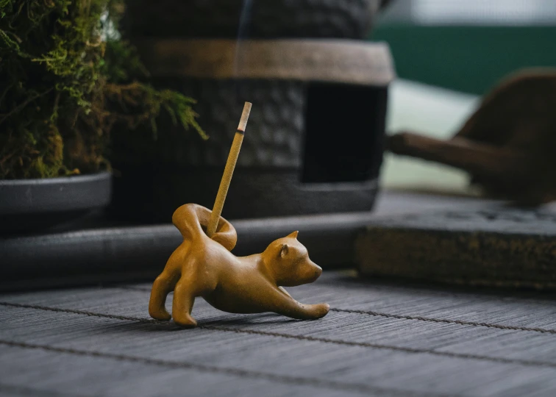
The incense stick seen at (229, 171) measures 3 millimetres across.
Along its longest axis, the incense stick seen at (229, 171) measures 43 millimetres.
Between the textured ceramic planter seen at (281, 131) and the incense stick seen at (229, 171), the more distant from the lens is the textured ceramic planter.
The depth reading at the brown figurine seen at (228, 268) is 386 millimetres.
